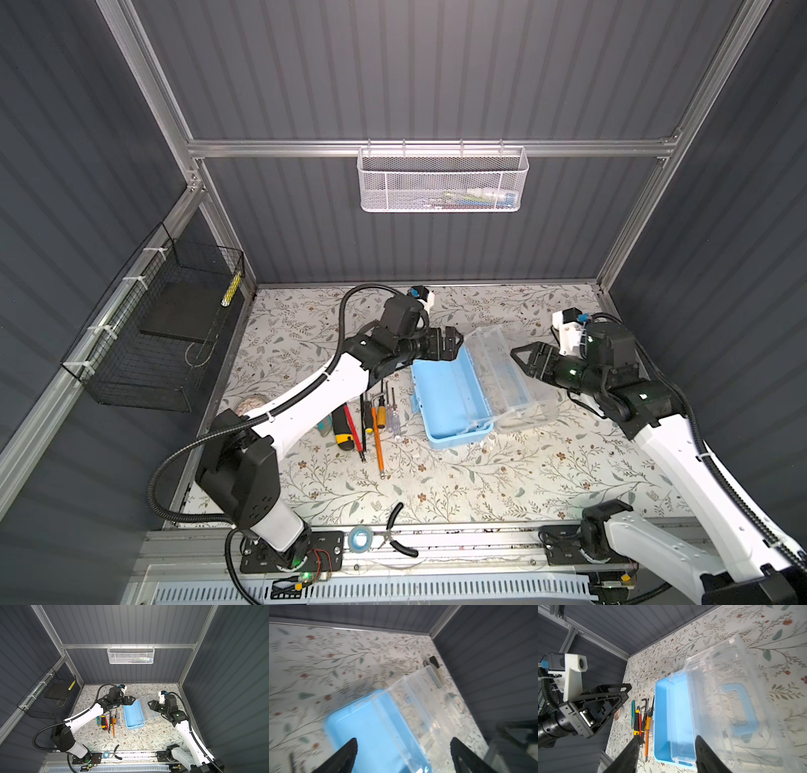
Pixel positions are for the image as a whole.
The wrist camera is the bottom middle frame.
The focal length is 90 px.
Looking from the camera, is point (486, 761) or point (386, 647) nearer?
point (386, 647)

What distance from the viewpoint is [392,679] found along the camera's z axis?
1.249 ft

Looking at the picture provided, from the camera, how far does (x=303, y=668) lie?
0.851ft

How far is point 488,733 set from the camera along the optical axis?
55.7 cm

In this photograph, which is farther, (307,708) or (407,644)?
(407,644)

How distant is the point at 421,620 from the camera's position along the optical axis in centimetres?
55.4

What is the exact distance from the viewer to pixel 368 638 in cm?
39.7

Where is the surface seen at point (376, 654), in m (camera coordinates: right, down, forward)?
(-0.112, -0.135, 0.389)

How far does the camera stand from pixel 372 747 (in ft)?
0.873

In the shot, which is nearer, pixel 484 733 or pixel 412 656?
pixel 412 656

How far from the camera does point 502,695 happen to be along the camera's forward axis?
0.470m

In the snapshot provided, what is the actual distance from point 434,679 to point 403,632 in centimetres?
29.7

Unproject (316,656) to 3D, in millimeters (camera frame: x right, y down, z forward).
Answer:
(-263, -93, 285)

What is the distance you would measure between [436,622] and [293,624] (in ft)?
2.233

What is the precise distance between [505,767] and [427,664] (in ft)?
2.218

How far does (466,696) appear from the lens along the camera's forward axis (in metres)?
0.604

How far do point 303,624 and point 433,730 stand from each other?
569mm

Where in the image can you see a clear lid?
(421,706)
